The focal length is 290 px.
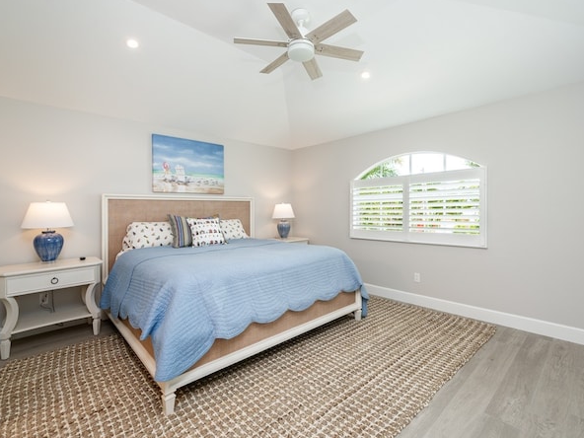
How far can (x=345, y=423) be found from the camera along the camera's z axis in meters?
1.72

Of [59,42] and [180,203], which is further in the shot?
[180,203]

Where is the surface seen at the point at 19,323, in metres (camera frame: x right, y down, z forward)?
(-2.46, 0.94, 2.62)

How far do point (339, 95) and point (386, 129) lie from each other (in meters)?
0.88

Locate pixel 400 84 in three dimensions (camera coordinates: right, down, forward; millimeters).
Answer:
(1220, -1522, 3280)

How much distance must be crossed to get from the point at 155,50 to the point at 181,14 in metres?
0.49

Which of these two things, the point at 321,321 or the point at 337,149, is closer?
the point at 321,321

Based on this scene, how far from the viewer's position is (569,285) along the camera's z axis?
2773 millimetres

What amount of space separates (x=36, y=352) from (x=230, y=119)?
132 inches

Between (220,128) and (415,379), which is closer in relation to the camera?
(415,379)

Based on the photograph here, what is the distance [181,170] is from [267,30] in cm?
216

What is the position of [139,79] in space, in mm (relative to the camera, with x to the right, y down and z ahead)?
(-1644, -1507, 3122)

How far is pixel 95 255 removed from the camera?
11.0ft

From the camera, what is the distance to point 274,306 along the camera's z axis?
2.36 m

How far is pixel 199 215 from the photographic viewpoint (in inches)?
165

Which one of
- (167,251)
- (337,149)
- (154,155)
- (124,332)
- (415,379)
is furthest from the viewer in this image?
(337,149)

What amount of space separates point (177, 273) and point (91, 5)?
89.1 inches

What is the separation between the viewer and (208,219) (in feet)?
12.6

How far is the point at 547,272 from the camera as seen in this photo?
114 inches

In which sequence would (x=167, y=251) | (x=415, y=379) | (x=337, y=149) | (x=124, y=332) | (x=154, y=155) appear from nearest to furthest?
(x=415, y=379) < (x=124, y=332) < (x=167, y=251) < (x=154, y=155) < (x=337, y=149)

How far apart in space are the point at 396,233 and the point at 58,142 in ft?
13.7

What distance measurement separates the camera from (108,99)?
322 centimetres

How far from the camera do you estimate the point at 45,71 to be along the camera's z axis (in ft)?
8.98
